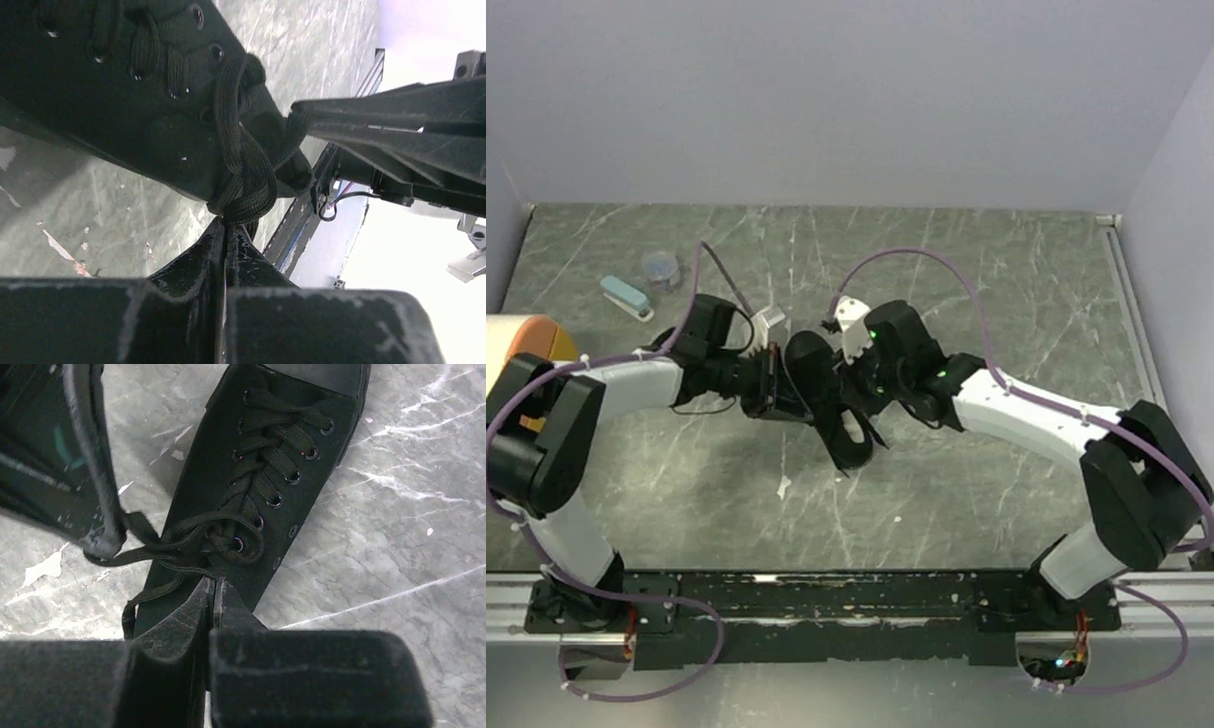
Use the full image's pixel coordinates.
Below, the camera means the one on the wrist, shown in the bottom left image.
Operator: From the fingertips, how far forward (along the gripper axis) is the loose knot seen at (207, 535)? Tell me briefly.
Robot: Roughly 0.031 meters.
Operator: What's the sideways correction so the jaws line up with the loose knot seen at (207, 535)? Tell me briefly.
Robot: Around 0.007 meters to the left.
